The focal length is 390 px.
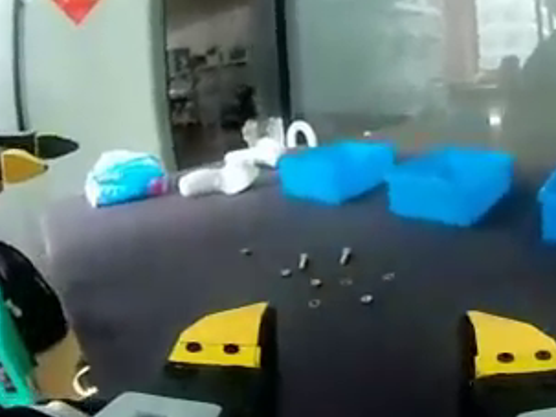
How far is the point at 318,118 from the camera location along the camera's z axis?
1005 mm

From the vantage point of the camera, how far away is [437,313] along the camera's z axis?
264mm

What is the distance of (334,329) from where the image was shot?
0.272 metres

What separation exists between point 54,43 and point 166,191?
4.372ft

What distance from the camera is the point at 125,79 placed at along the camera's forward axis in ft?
5.484

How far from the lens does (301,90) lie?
1.026 m

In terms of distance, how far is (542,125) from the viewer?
1.834 ft

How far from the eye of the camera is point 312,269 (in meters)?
0.366

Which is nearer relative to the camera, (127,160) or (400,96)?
(127,160)

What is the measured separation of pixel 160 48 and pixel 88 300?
166.0 centimetres

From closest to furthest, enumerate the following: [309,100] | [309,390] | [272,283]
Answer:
[309,390] < [272,283] < [309,100]

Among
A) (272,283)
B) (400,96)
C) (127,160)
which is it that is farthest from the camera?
(400,96)

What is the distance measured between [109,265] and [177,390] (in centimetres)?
37.4

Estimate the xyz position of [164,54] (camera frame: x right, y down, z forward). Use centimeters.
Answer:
(-58.3, -70.3, 173.3)

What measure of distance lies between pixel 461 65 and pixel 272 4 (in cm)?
55.7

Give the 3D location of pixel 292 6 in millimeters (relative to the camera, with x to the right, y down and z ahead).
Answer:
(21, -541, 957)

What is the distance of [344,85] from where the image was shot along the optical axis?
902 millimetres

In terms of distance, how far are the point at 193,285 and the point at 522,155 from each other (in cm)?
60.3

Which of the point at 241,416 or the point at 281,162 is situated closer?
the point at 241,416

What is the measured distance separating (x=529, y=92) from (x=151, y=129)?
1.641 meters

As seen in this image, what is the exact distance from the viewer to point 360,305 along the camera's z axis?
0.295 meters

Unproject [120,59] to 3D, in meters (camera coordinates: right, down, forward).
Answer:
(-0.774, -0.636, 1.630)
